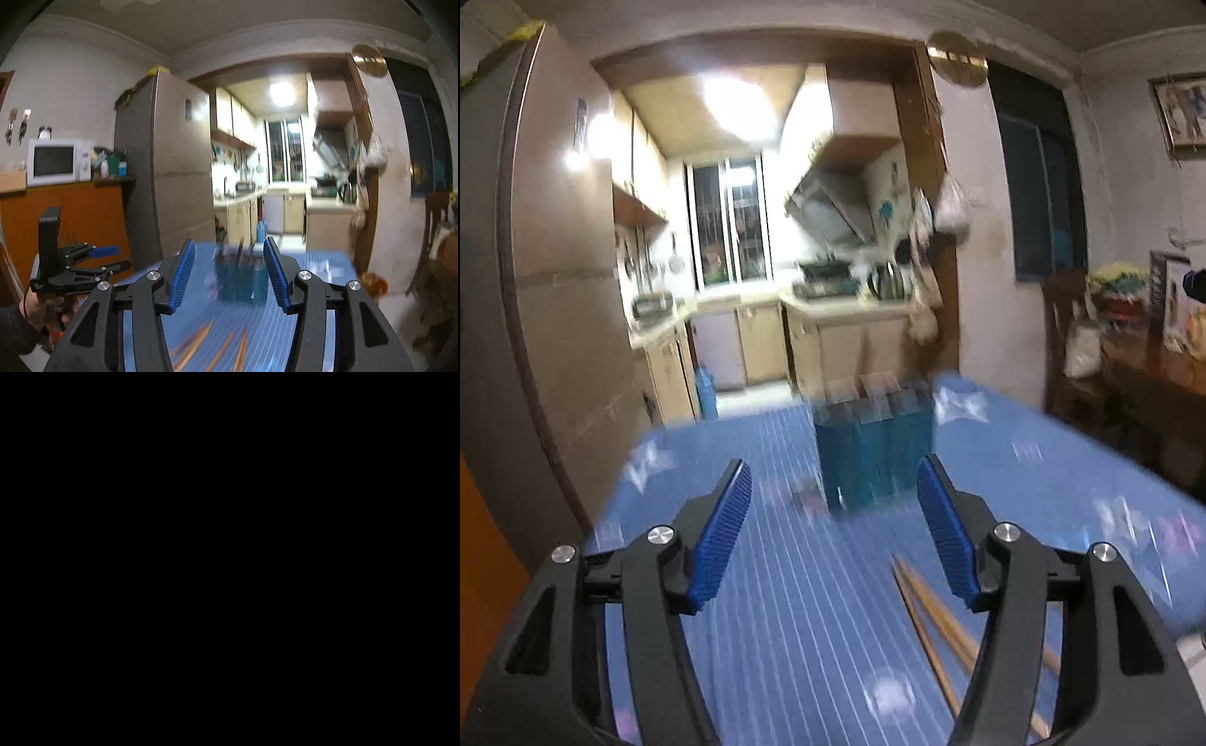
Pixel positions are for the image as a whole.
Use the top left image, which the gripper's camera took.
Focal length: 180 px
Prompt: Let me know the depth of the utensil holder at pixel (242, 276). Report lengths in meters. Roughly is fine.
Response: 0.4m.

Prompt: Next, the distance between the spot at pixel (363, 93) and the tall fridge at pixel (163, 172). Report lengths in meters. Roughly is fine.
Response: 1.6m.

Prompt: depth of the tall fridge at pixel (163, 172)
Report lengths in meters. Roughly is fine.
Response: 1.0m.

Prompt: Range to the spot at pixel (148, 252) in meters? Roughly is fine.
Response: 1.0m.

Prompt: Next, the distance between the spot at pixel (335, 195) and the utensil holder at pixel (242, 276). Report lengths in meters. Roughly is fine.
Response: 1.9m.

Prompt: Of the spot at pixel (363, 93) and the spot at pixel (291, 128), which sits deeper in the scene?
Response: The spot at pixel (291, 128).

